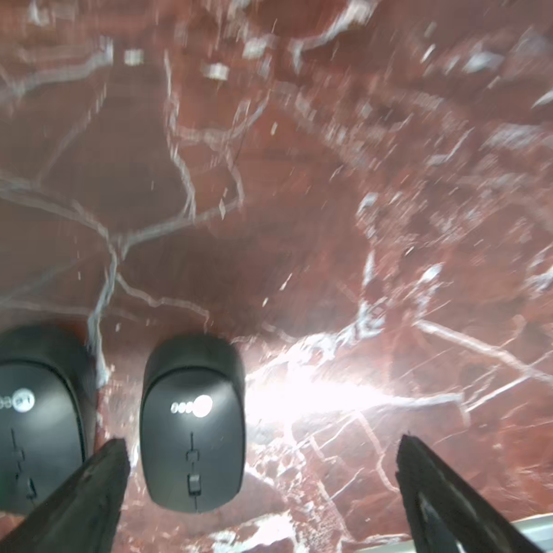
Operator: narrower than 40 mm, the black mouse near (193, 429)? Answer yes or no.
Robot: no
